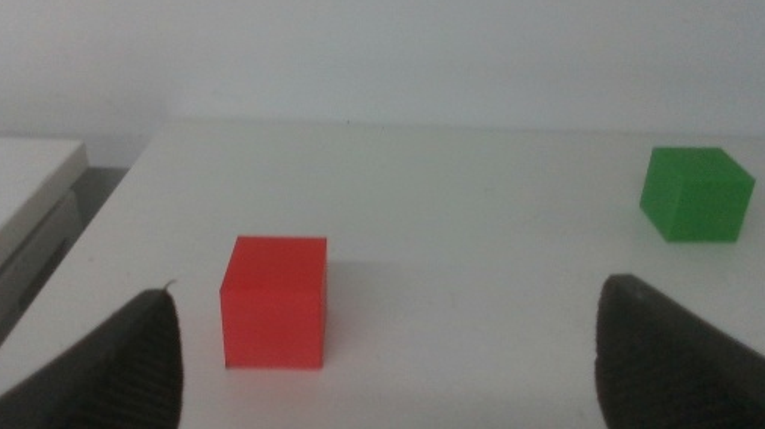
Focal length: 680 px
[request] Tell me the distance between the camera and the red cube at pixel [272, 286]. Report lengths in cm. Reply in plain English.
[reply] Approximately 33.9 cm.
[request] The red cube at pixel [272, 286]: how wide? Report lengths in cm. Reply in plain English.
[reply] I'd say 5.1 cm.
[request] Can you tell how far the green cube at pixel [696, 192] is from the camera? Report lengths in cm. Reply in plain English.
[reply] That's 46.3 cm.
